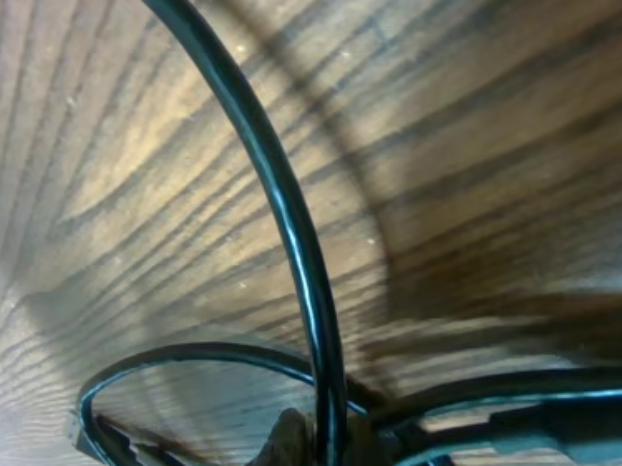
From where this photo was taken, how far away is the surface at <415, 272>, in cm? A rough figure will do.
10

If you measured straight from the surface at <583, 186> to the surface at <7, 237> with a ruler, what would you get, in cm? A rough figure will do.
18

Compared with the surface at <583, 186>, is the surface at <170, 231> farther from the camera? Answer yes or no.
yes

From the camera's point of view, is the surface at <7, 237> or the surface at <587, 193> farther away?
surface at <7, 237>

